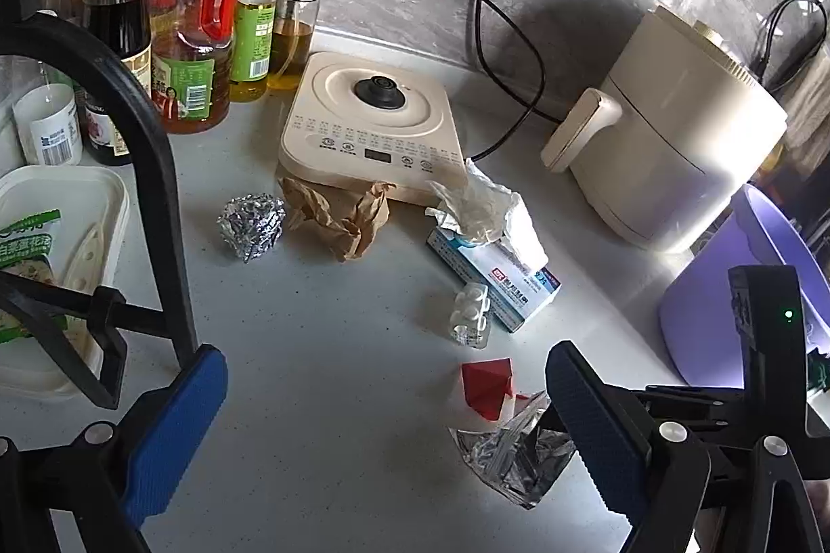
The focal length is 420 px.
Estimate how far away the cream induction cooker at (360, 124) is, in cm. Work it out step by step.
Physical size ≈ 16.9 cm
Edge pixels: (290, 110), (459, 146)
Size in pixels = √((459 - 290)² + (146 - 110)²) = 173 px
Depth = focal length × physical size / size in pixels = 420 × 16.9 / 173 = 41.0 cm
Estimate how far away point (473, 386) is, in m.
0.260
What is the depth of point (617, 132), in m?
0.412
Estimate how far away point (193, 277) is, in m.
0.262
